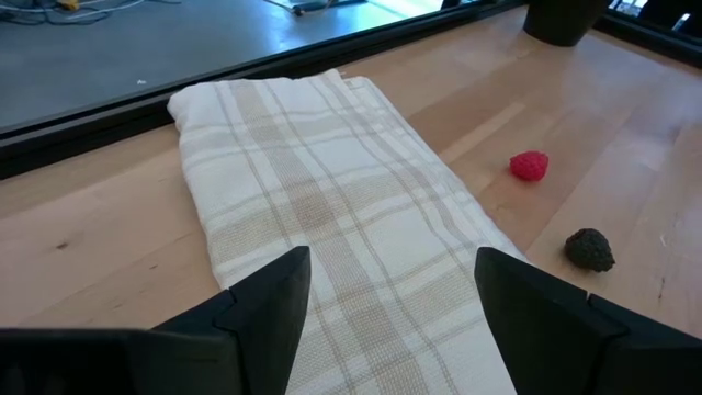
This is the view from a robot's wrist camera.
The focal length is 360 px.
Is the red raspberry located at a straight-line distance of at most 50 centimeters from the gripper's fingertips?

Yes.

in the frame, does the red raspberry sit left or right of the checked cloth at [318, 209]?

Right.

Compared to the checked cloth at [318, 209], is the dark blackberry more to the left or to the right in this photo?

Right.

